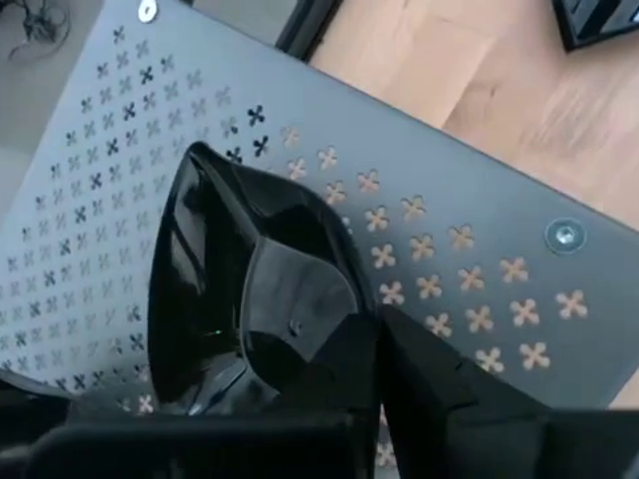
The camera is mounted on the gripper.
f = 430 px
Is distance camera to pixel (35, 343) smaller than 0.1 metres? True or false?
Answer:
false
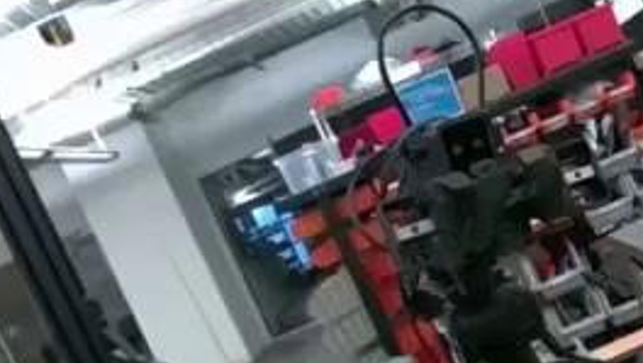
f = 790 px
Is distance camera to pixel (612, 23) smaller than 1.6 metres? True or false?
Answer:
false
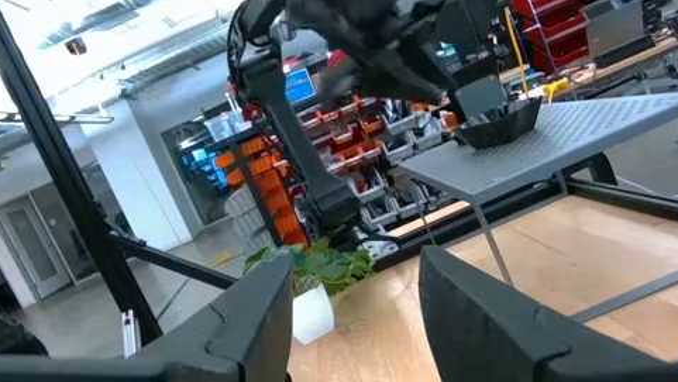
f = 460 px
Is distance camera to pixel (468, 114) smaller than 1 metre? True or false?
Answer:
false
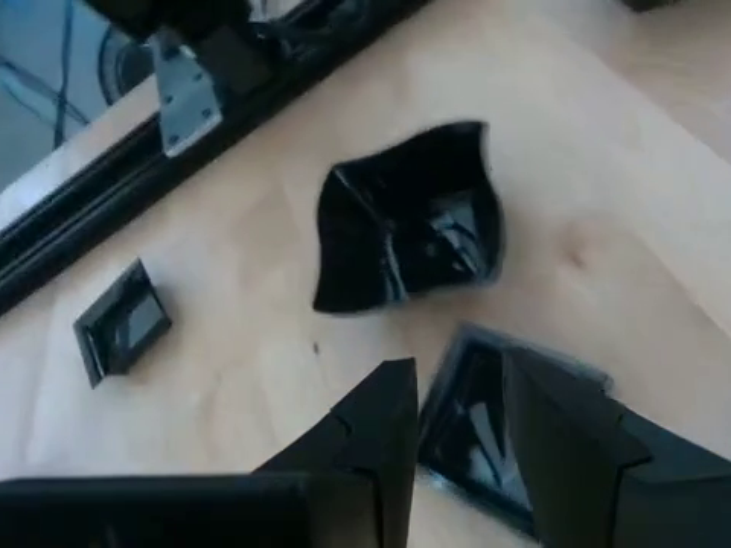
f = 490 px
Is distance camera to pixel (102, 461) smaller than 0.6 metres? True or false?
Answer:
true
